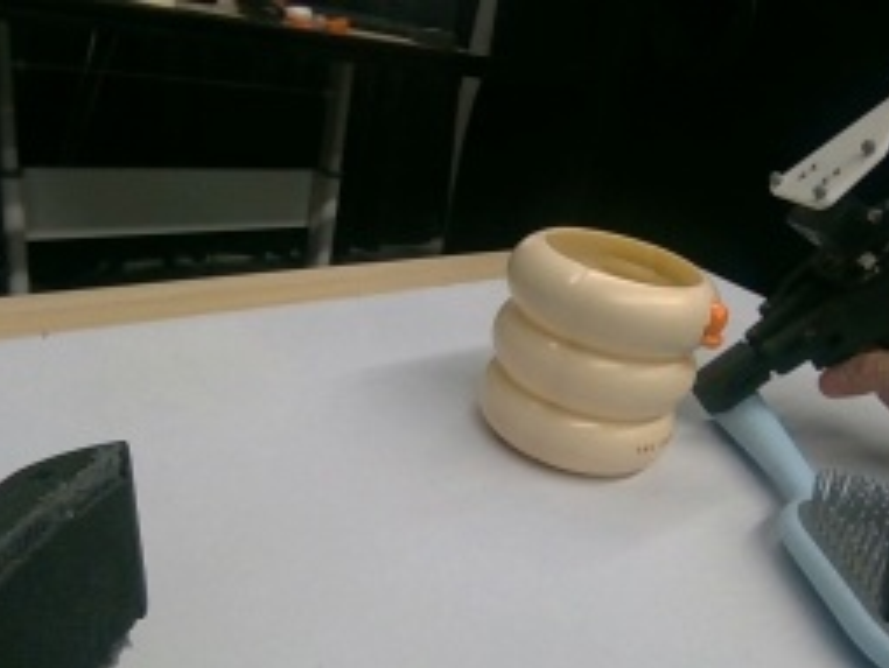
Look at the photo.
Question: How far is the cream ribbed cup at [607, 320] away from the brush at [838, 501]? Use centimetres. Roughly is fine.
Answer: I get 15 centimetres.

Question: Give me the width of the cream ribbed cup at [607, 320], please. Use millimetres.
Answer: Close to 94 millimetres.

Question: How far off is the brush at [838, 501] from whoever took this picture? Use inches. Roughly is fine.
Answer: Approximately 14 inches.

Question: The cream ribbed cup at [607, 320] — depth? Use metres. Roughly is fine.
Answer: Roughly 0.33 metres.

